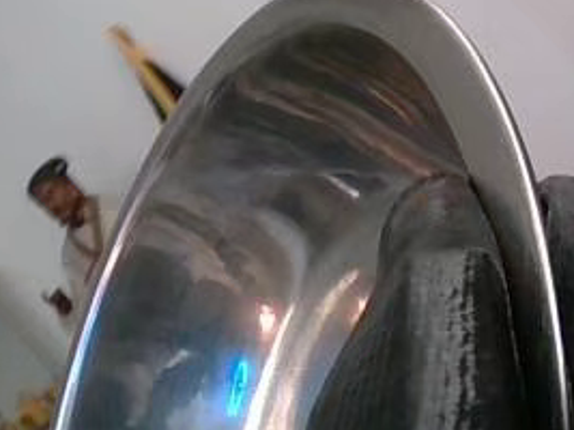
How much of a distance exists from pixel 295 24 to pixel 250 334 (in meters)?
0.08

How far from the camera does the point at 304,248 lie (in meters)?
0.20

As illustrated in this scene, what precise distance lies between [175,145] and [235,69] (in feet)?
0.11

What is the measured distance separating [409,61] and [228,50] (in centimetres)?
8.0

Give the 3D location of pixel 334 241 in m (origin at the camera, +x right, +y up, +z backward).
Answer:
(0.011, -0.006, -0.190)

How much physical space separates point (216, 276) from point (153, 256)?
17 millimetres

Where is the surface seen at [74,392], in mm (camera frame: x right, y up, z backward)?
(-50, -42, -219)

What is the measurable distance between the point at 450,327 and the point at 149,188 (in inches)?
6.28

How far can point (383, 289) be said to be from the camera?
7.4 centimetres

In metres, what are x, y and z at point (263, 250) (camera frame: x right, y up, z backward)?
(-0.005, -0.008, -0.206)

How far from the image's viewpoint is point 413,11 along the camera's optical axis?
0.372 ft

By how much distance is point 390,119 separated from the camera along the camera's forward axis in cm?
15.2

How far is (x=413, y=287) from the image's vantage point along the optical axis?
0.07 metres

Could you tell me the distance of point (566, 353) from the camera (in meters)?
0.07

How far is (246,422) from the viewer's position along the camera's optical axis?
0.685 feet

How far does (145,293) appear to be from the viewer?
0.722 ft

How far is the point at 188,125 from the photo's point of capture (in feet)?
0.68

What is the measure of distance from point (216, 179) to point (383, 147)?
0.06 metres
